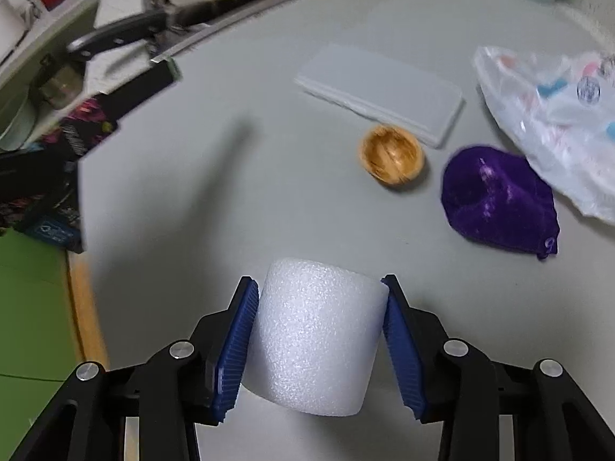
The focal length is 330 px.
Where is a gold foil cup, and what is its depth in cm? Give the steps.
Pixel: (392, 158)
Opposite edges: (373, 177), (411, 133)
Span in pixels = √((411 − 373)² + (177 − 133)²) = 58 px
True span ≈ 3.3 cm
Depth = focal length × true span / span in pixels = 330 × 3.3 / 58 = 18.8 cm
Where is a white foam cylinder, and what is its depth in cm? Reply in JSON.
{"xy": [315, 338], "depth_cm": 8.8}
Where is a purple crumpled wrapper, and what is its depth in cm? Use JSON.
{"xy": [500, 201], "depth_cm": 14.6}
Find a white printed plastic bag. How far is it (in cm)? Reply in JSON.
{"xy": [568, 127], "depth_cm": 15.3}
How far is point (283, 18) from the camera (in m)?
0.271
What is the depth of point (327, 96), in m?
0.217
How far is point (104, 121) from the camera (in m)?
0.128
